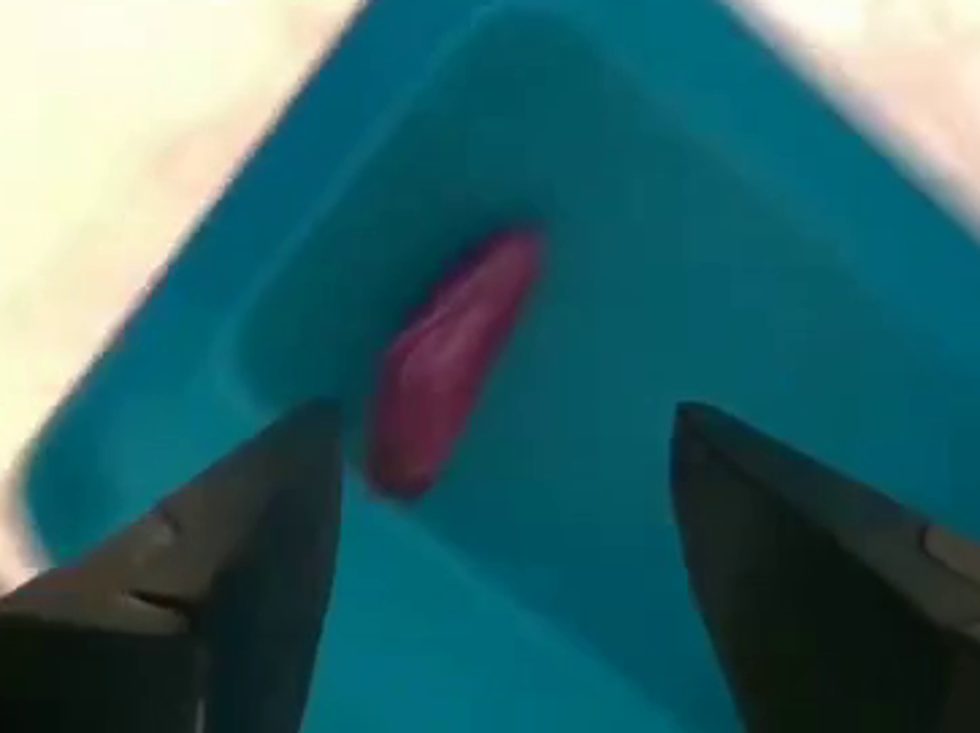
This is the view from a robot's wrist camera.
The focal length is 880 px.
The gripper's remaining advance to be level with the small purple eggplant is 6 cm.
